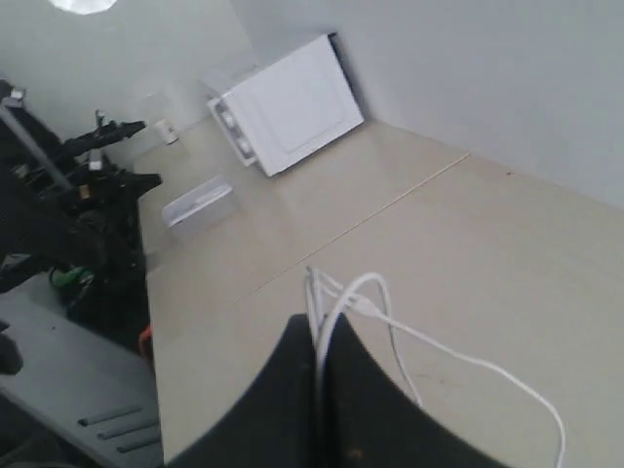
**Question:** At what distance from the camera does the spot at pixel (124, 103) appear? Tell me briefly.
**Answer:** Somewhere near 2.07m.

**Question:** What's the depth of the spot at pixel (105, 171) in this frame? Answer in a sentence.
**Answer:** It's roughly 1.07m from the lens.

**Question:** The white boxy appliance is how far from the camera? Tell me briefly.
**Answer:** About 1.22m from the camera.

